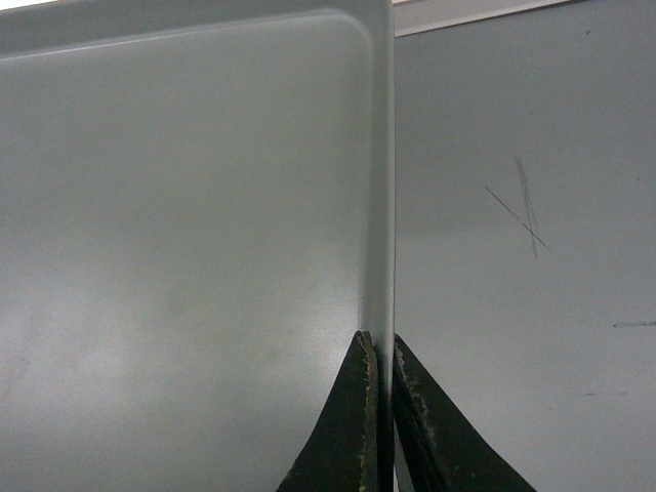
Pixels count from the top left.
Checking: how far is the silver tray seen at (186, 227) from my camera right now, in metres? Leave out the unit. 0.129
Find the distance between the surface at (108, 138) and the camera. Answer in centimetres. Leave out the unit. 15.9
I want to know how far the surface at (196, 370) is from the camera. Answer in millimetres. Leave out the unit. 110
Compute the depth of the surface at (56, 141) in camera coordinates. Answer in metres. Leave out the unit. 0.162
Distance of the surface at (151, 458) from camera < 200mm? yes
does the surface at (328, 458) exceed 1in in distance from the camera yes
